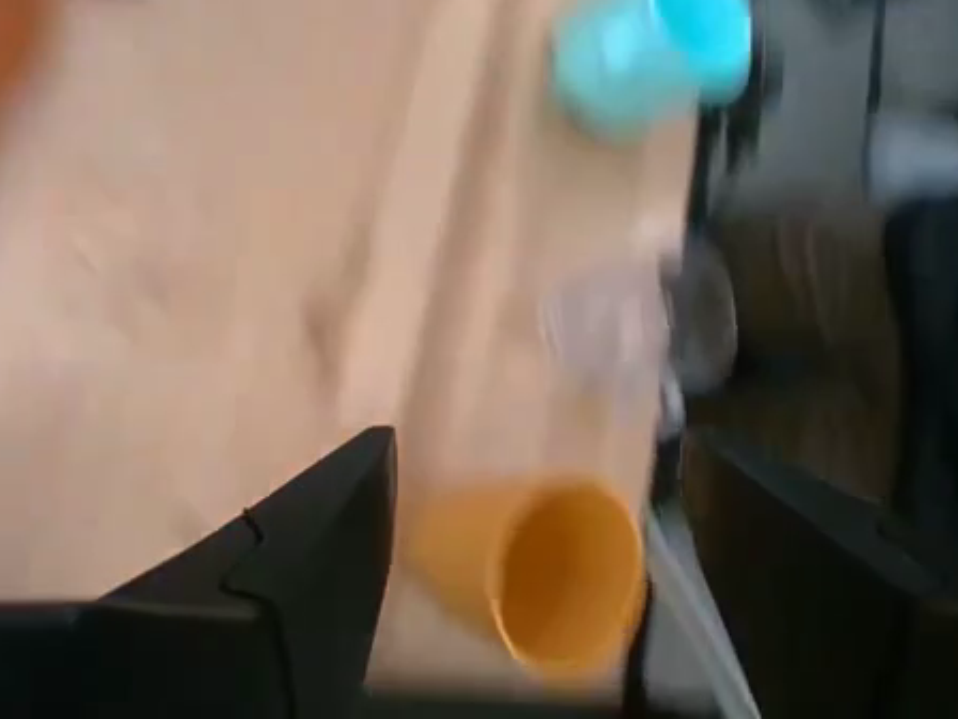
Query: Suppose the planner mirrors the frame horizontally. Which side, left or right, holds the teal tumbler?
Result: Left
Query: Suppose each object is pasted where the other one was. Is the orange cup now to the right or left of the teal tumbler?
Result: Right
